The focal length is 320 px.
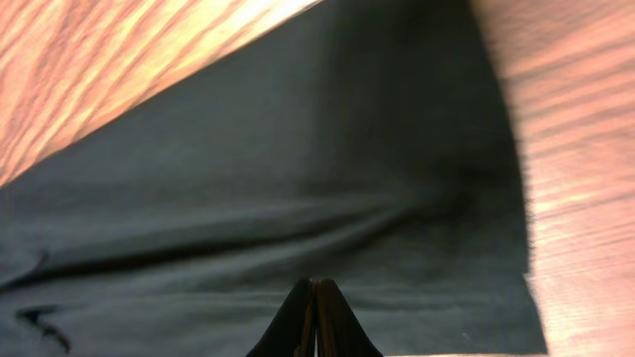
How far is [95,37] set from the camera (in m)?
0.153

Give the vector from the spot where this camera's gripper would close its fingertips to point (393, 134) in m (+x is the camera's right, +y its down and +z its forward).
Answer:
(0.036, -0.054, 0.051)

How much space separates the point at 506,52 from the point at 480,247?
0.097m

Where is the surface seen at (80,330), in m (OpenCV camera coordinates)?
(-0.201, 0.132, 0.274)

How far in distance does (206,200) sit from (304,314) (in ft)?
0.456

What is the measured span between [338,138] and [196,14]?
0.082 metres

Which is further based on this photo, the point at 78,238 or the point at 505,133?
the point at 78,238

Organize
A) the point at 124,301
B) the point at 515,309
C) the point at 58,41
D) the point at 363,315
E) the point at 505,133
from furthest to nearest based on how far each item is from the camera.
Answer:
the point at 124,301 → the point at 363,315 → the point at 515,309 → the point at 58,41 → the point at 505,133

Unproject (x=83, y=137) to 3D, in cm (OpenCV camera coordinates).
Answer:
(-13.6, -2.4, 18.8)

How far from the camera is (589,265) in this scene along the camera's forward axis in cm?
15.8

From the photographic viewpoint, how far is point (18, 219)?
9.08 inches

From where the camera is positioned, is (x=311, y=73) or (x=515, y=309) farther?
(x=515, y=309)

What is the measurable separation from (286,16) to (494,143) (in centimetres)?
10.2

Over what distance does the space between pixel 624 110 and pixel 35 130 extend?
296 millimetres

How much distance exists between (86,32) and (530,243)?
0.240m

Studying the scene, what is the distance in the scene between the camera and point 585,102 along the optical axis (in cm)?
12.2

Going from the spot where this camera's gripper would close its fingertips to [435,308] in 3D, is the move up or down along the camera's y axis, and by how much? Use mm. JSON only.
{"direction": "down", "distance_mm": 46}

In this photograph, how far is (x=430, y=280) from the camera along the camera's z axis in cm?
18.7

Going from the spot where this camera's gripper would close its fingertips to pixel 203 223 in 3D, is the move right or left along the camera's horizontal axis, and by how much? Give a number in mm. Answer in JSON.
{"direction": "left", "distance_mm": 69}

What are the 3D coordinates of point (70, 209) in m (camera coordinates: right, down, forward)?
(-0.168, 0.023, 0.220)

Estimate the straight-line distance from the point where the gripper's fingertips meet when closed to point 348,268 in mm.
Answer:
101

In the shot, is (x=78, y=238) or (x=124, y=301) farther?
(x=124, y=301)

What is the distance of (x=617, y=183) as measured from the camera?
135 mm

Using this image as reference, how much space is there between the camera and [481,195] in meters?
0.152

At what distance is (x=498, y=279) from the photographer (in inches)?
6.91

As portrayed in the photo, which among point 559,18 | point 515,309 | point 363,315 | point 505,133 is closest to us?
point 559,18

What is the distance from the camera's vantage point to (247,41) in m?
0.138
